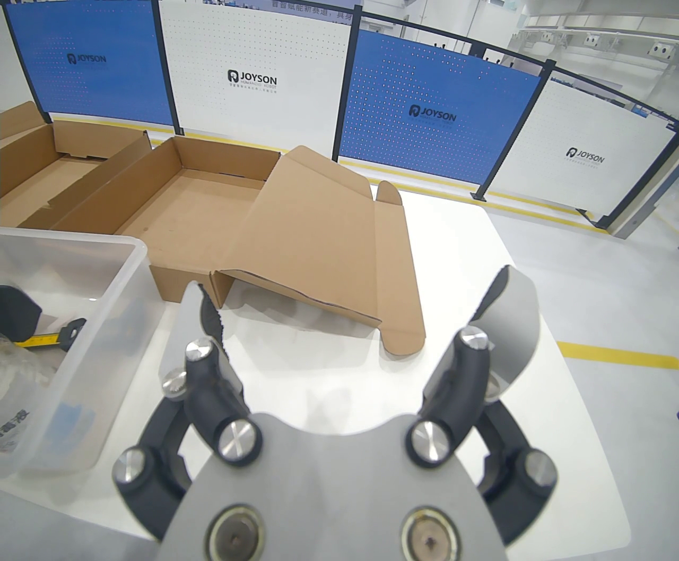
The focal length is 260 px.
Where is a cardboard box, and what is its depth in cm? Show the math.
Location: (310, 234)
Edges: (96, 190), (413, 265)
Size in the image = √((413 - 96)² + (265 - 190)²) = 326 px
Actual size ≈ 48.3 cm
Distance from the camera = focal length · actual size / size in the image = 260 · 48.3 / 326 = 38.5 cm
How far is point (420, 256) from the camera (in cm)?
44.0
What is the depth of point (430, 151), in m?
2.288
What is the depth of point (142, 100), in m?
2.172
